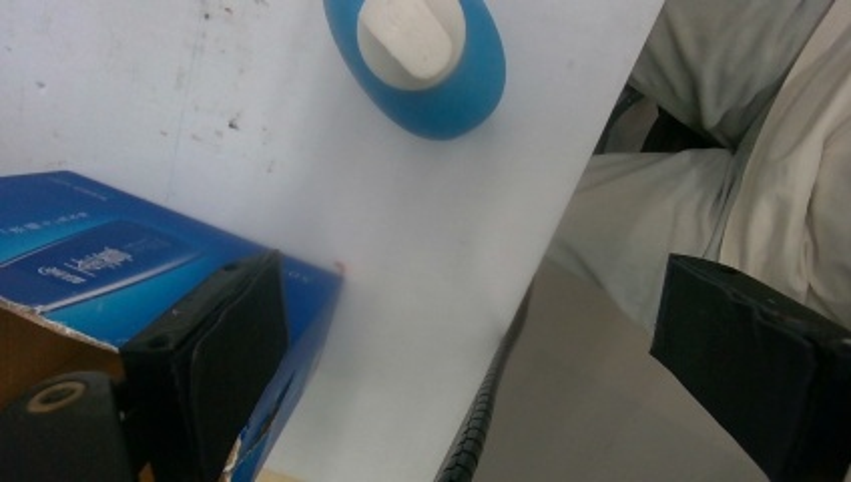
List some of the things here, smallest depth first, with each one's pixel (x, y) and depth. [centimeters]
1. blue and white bottle: [436, 69], 12.2 cm
2. blue cardboard box: [89, 268], 24.5 cm
3. beige fabric: [789, 223], 37.3 cm

